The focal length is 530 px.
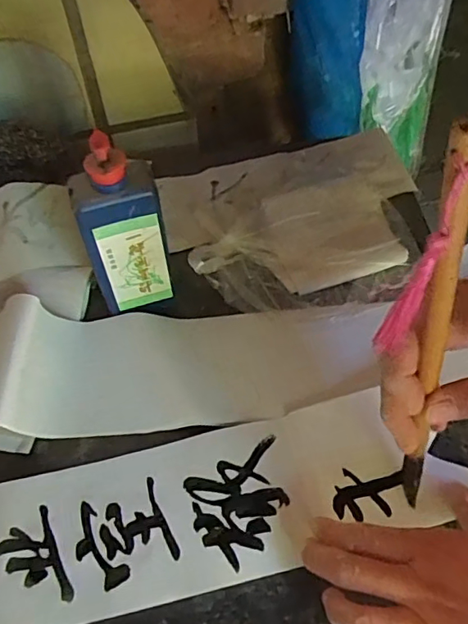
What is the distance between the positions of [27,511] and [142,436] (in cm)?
8.9

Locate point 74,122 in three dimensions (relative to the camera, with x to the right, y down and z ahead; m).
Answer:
(-0.173, -0.205, 0.568)

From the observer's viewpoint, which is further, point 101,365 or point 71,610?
point 101,365

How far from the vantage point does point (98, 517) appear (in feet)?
1.136

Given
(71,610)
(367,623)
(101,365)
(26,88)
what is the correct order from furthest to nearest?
(26,88) > (101,365) > (71,610) > (367,623)

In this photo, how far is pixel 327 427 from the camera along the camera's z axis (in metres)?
0.377

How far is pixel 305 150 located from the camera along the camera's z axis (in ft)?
1.802

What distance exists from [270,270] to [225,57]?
0.914ft

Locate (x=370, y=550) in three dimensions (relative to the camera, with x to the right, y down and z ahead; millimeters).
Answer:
(77, 134, 297)

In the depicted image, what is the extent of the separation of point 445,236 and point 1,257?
0.369 m

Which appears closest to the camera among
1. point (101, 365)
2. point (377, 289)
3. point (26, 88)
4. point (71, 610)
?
point (71, 610)

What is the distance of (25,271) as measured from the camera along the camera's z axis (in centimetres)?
43.2

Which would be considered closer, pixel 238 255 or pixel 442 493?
pixel 442 493

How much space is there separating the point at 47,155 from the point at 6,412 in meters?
0.263

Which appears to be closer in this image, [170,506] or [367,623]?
[367,623]

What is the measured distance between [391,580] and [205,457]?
0.459ft

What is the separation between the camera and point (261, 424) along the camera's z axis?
383 millimetres

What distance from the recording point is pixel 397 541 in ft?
0.965

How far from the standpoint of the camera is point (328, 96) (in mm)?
584

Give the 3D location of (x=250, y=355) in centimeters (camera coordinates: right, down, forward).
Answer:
(1.3, 3.5, 41.8)

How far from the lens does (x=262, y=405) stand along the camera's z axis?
393mm

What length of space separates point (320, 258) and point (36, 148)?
0.944ft

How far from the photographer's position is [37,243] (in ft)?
1.464
